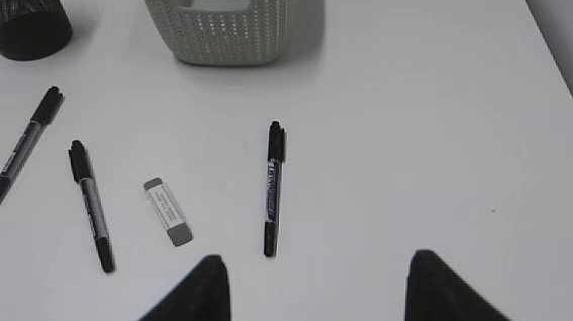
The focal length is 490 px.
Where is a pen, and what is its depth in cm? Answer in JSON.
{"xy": [272, 188], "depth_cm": 40.8}
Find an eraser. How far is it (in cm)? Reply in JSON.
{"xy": [167, 211], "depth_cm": 38.8}
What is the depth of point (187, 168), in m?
0.430
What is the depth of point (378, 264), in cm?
37.5
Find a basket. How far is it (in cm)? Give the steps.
Position in the image: (222, 13)
Edges: (151, 15), (290, 15)
Size in the image = 290 - 151 = 139 px
Real size ≈ 12.9 cm
Distance from the camera = focal length * real size / size in the image = 490 * 12.9 / 139 = 45.5 cm
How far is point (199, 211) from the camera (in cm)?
40.2
